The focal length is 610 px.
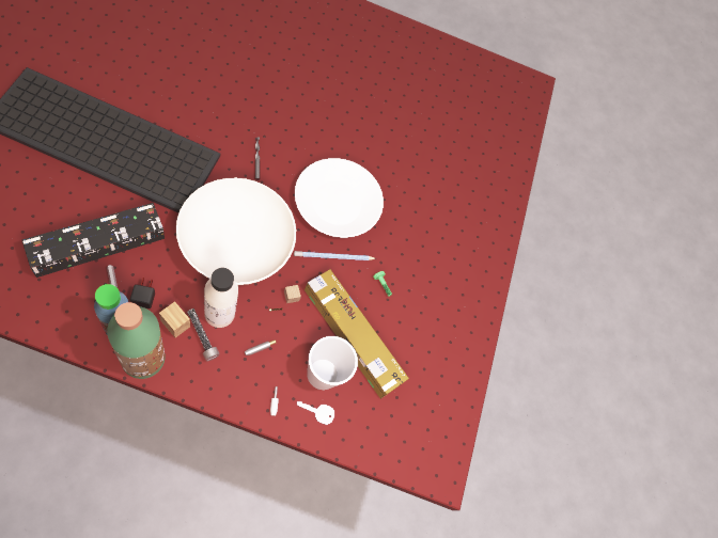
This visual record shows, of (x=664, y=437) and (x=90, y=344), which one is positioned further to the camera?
(x=664, y=437)

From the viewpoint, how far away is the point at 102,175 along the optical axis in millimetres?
959

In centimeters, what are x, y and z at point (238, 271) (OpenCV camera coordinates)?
(-19.1, 0.4, 95.7)

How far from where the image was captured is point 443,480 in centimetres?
91.2

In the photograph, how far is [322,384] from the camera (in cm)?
86.6

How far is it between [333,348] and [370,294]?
0.140 meters

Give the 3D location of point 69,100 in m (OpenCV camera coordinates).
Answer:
(-0.482, -0.281, 0.993)

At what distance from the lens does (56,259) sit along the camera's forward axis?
86.4 cm

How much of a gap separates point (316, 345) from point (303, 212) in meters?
0.250

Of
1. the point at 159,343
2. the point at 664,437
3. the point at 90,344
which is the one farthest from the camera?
the point at 664,437

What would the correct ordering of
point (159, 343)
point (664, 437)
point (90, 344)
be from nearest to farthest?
point (159, 343) → point (90, 344) → point (664, 437)

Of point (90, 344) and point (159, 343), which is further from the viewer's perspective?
point (90, 344)

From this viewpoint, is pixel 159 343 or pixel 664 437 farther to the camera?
pixel 664 437

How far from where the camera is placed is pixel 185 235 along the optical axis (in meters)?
0.934

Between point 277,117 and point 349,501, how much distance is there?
92.1 centimetres

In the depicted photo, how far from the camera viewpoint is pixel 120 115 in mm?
1004

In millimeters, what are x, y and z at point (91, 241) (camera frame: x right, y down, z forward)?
(-398, -40, 887)

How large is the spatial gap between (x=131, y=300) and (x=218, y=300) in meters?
0.154

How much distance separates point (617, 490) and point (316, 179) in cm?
120.5

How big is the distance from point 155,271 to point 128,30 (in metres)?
0.483

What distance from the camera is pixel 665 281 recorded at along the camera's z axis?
1.951 metres

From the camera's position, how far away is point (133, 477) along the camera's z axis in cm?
137.4

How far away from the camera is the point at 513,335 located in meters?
1.751
